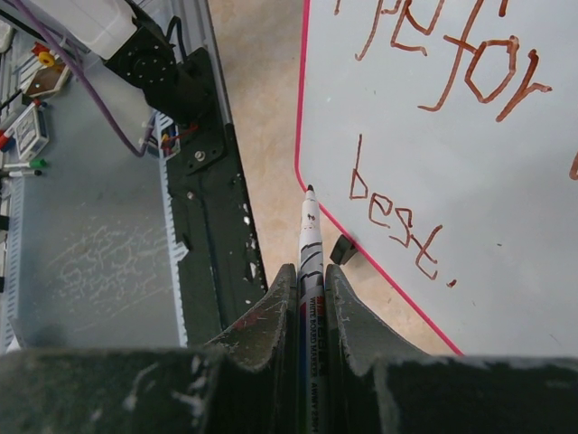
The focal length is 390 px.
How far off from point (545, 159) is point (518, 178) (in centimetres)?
1.8

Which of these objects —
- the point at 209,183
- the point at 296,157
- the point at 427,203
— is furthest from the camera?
the point at 209,183

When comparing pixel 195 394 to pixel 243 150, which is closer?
pixel 195 394

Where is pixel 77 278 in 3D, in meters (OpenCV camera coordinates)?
(-0.315, 0.093, 0.613)

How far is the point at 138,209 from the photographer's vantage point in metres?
0.578

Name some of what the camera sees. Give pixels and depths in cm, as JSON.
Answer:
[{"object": "white marker", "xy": [310, 234], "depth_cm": 16.1}]

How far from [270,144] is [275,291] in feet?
1.285

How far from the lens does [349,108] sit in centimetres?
28.9

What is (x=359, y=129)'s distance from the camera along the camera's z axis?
0.288 m

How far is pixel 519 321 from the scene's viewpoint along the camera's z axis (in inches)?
8.91

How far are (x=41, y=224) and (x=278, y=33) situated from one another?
517 mm

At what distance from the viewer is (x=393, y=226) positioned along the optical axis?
0.299 metres

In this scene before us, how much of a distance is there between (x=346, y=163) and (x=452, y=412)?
299 millimetres

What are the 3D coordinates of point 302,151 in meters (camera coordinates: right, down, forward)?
(0.014, -0.062, 0.372)

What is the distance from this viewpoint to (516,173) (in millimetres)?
192

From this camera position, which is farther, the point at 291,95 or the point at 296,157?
the point at 291,95

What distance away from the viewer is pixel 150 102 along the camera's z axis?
0.499 m

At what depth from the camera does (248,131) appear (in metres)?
0.509
